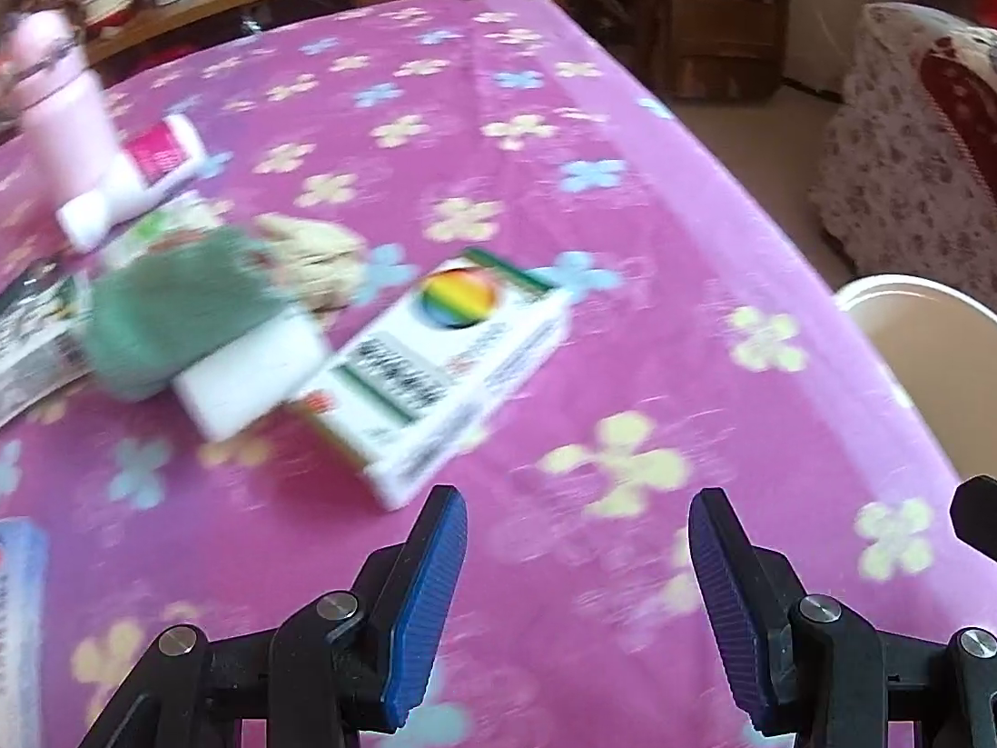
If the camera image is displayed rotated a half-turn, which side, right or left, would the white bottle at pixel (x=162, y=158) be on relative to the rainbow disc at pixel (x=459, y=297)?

Right

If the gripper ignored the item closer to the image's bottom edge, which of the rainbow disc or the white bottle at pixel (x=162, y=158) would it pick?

The white bottle

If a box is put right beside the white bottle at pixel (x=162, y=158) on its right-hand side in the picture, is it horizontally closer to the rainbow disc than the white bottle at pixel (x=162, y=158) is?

Yes

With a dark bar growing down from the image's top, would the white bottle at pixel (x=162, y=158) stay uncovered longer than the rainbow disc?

No

